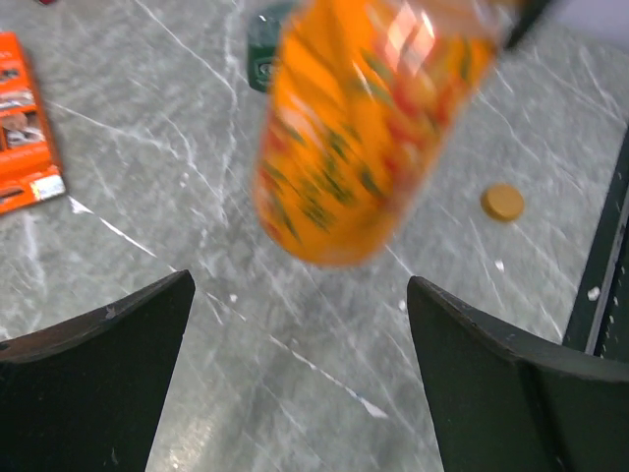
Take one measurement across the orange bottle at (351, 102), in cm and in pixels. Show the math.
True size ≈ 5.3 cm
Edges: (278, 61), (439, 152)
Size in pixels = sqrt((439 - 278)^2 + (152 - 61)^2) = 185 px
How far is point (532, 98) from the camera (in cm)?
46.7
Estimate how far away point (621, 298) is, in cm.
35.6
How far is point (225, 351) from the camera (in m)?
0.30
